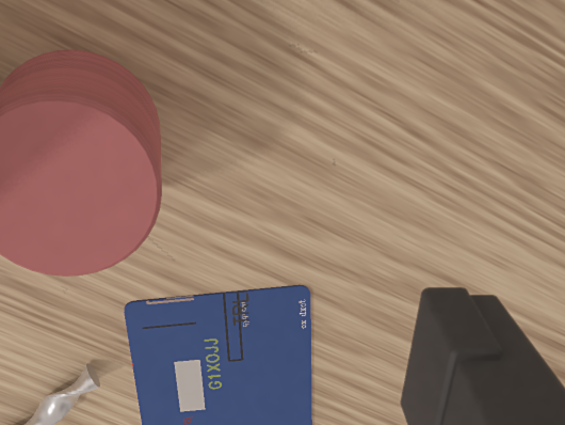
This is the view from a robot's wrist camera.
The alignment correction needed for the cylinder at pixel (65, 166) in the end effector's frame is 1.5 cm left and 0.2 cm up.
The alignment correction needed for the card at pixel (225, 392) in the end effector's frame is 2.3 cm right and 9.0 cm down.
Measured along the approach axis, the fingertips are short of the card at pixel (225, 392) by 9.2 cm.
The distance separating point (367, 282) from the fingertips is 12.4 cm.
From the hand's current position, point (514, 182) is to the right.
